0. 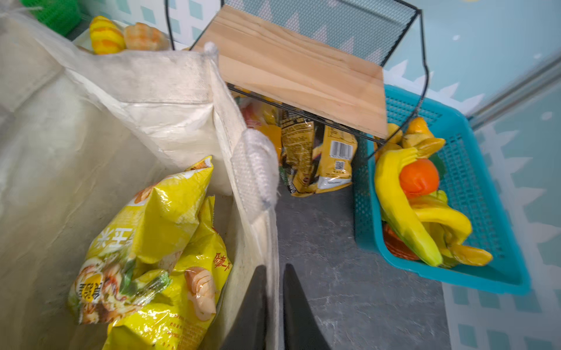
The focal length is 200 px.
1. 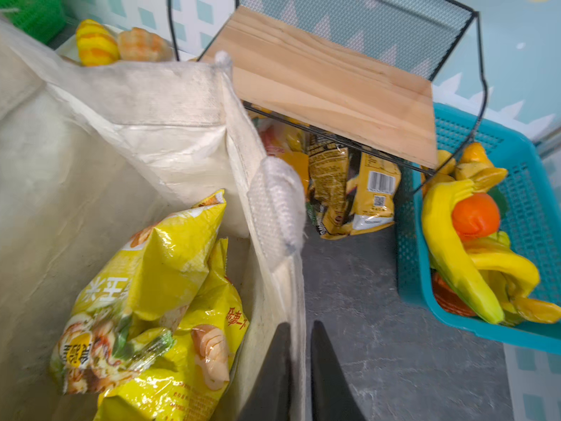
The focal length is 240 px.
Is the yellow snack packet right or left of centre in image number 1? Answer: left
